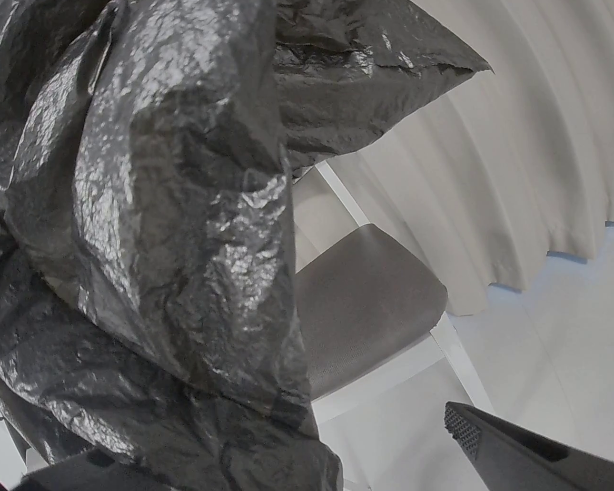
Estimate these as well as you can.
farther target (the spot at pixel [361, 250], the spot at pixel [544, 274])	the spot at pixel [544, 274]
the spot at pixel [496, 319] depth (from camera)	55.3 cm
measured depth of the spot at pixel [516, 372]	39.8 cm
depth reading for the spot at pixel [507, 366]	42.9 cm
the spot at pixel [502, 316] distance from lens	54.6 cm
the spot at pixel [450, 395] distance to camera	47.6 cm
